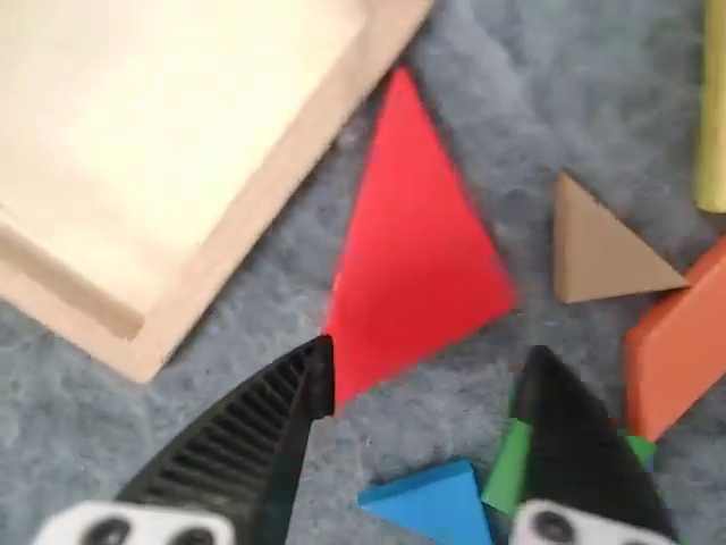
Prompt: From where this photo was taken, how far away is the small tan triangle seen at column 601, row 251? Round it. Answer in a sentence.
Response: It's 0.13 metres away.

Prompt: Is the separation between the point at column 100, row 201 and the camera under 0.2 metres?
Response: Yes.

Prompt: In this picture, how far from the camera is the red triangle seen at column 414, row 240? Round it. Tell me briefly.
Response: Estimated at 0.13 metres.

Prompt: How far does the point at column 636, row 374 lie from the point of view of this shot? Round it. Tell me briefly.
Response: Estimated at 0.14 metres.

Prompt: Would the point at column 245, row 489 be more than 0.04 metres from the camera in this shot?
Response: Yes.

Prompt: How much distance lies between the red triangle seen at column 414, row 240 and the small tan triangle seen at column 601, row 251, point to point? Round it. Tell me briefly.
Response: Around 0.05 metres.

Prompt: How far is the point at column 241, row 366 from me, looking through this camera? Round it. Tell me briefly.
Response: About 0.15 metres from the camera.

